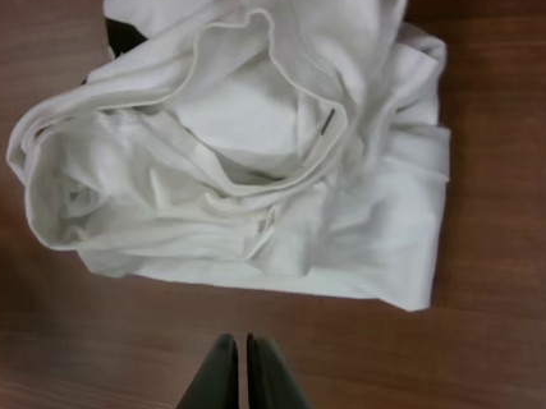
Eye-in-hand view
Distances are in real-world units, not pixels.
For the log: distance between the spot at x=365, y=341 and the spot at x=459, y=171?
Approximately 13 cm.
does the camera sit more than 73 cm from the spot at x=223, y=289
no
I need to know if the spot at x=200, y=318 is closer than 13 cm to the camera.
no
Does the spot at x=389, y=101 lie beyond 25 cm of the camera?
no
